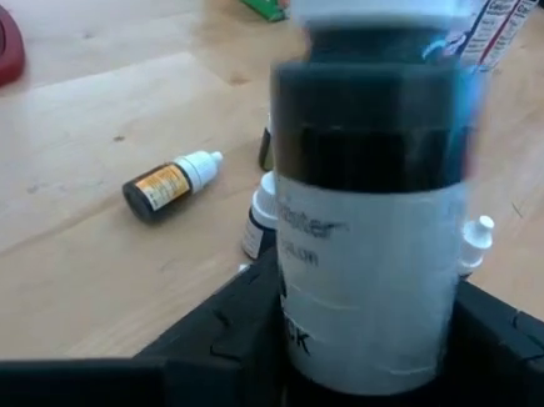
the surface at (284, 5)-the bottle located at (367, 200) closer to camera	the bottle located at (367, 200)
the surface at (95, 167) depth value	196 mm
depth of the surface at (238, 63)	280 mm
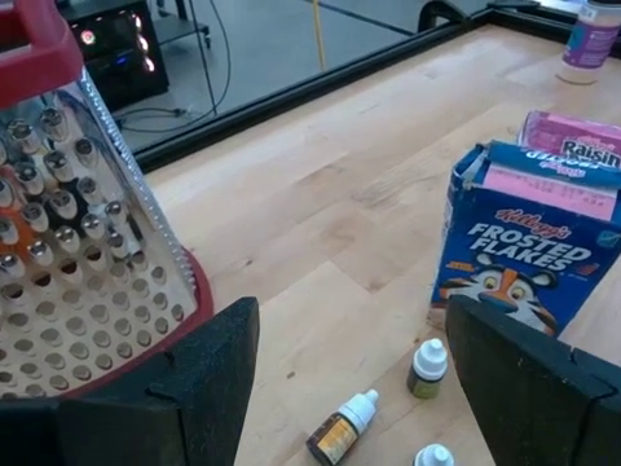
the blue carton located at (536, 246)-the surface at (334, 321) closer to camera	the blue carton located at (536, 246)
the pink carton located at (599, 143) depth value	216 mm
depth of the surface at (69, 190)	186 mm
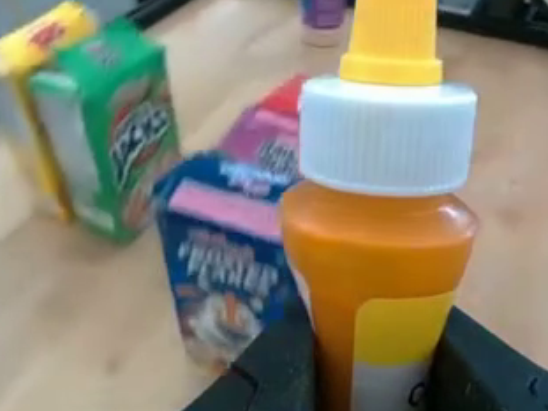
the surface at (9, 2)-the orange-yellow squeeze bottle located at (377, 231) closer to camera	the orange-yellow squeeze bottle located at (377, 231)
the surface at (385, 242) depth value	75 mm
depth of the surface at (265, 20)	672 mm
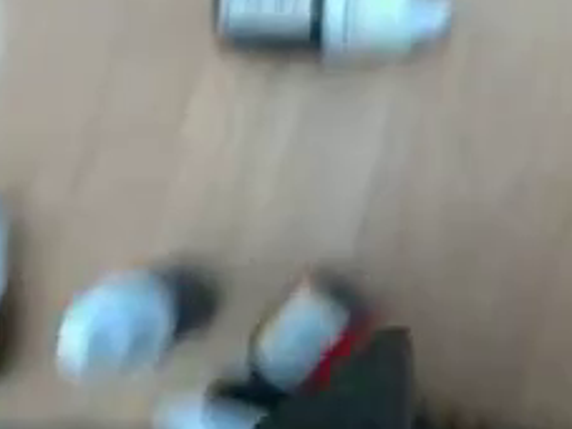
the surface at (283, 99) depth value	184 mm
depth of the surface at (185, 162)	191 mm
